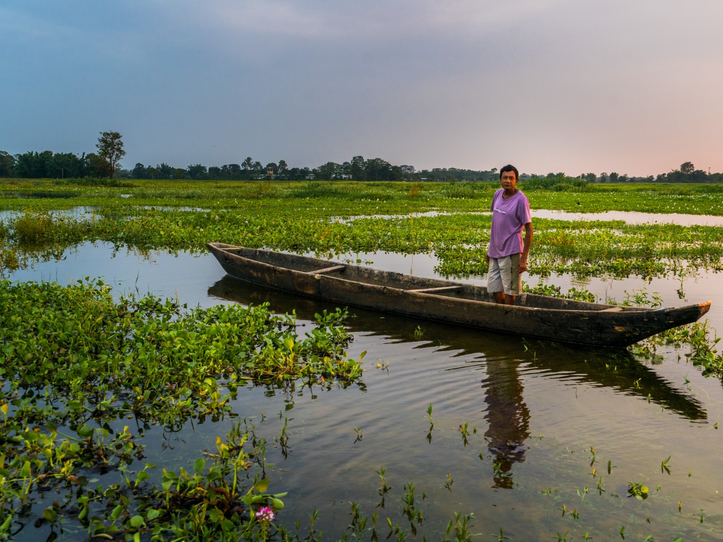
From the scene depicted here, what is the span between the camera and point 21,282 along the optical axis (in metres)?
8.82

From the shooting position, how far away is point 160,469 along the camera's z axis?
12.4ft

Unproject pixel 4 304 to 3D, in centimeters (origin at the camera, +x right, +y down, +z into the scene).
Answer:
(-428, 40, 675)

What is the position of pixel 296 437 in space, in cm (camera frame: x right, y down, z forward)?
(-49, 125, 420)

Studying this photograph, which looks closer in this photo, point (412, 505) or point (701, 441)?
point (412, 505)

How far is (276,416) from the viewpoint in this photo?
4578 mm

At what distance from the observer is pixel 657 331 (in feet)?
18.8

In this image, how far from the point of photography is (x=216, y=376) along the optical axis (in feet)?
17.4

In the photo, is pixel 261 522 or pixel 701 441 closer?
pixel 261 522

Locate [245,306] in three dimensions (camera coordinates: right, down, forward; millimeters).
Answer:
(-1804, 555, 8703)

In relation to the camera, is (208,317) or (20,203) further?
(20,203)

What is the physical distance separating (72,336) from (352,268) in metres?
4.68

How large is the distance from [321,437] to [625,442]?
7.58ft

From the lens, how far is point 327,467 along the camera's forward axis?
3773 mm

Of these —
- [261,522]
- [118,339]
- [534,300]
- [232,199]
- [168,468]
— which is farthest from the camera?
[232,199]

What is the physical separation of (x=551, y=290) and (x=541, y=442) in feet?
15.4

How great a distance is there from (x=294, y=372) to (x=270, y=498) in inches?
90.4

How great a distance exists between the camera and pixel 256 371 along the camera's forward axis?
5393mm

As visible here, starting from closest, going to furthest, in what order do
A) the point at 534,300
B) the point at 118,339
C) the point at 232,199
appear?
the point at 118,339
the point at 534,300
the point at 232,199

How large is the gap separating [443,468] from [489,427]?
2.68 ft

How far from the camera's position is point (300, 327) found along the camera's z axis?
24.4 feet

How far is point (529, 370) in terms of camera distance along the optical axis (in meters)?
5.77

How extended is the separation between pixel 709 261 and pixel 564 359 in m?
8.07
